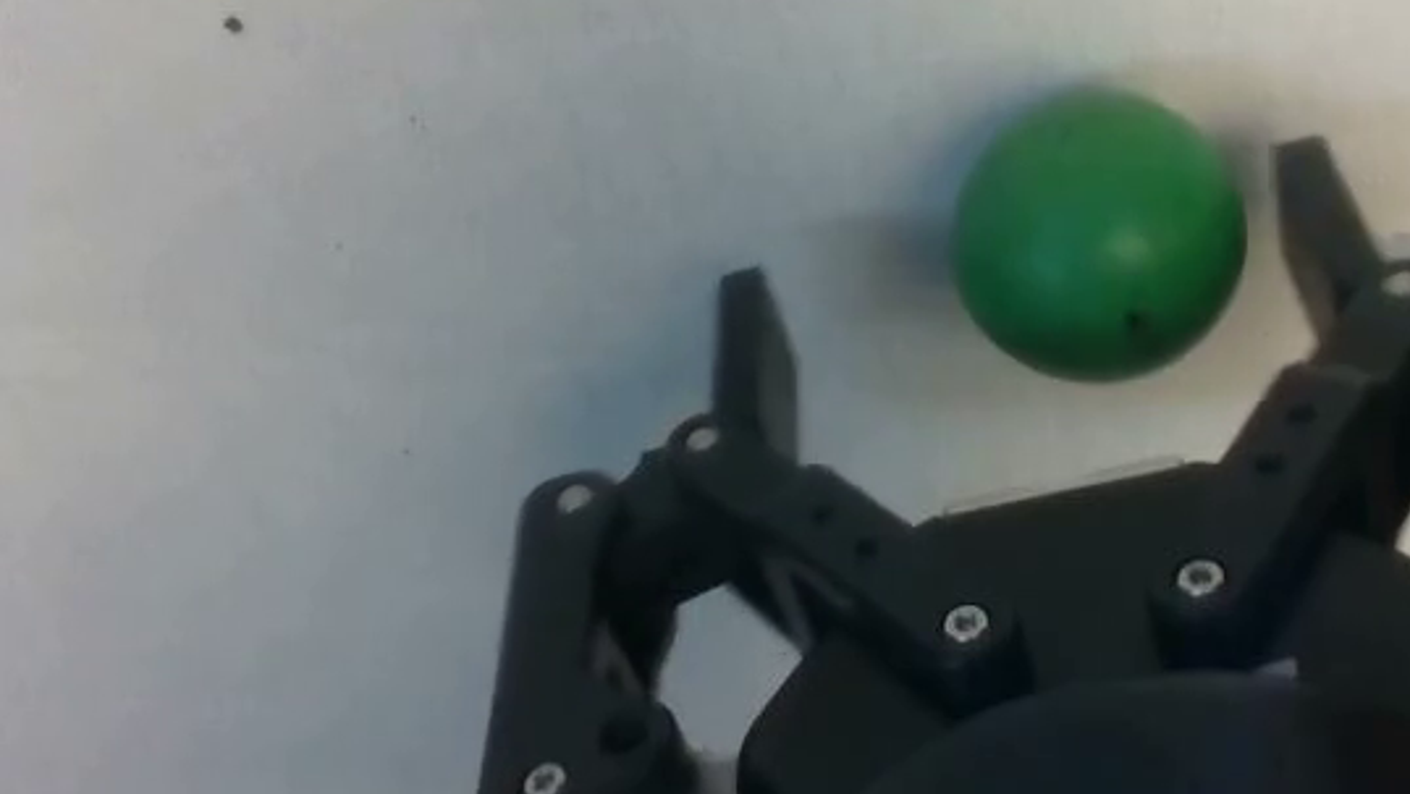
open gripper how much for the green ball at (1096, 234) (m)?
~0.042 m.

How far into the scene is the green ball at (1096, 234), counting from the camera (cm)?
~22.3 cm.

